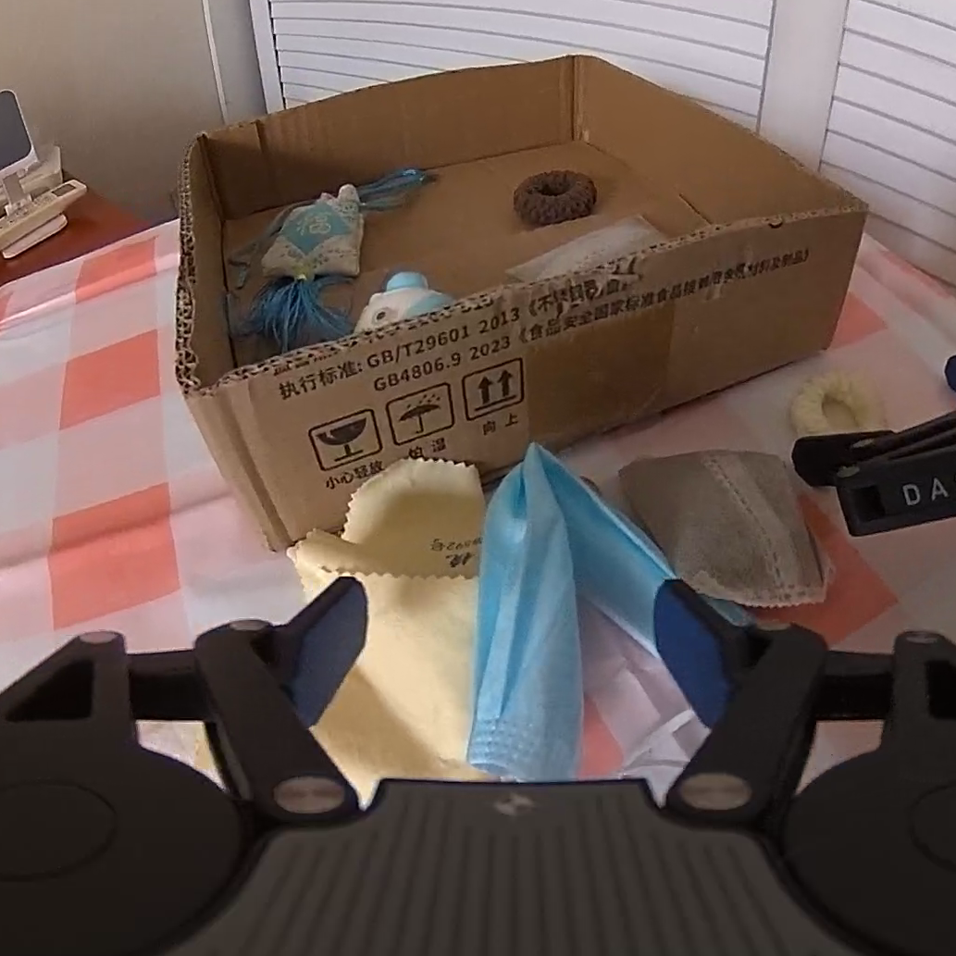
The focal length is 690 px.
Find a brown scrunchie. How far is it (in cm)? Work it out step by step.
Position in the image: (552, 201)
Endpoints: (512, 206), (596, 188)
Span in the image = √((596 - 512)² + (206 - 188)²) = 86 px
Actual span ≈ 4.6 cm
Depth = focal length × actual span / span in the image = 690 × 4.6 / 86 = 36.9 cm
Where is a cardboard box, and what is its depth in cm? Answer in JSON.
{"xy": [520, 353], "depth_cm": 21.1}
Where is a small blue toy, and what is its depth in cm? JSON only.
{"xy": [400, 296], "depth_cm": 23.1}
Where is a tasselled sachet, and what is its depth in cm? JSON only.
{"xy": [316, 236], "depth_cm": 30.9}
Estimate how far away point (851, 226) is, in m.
0.24
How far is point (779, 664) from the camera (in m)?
0.08
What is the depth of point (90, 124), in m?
0.75
